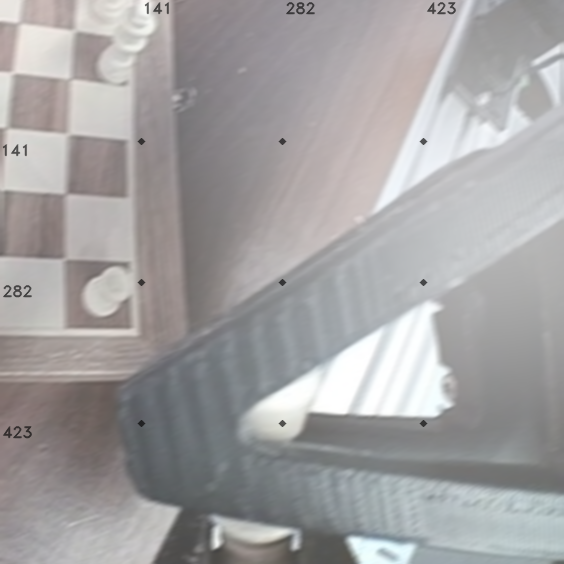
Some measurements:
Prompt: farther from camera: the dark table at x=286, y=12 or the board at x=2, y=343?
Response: The dark table

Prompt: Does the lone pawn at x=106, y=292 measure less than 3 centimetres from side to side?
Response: Yes

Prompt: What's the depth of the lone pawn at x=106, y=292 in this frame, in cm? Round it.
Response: 24 centimetres

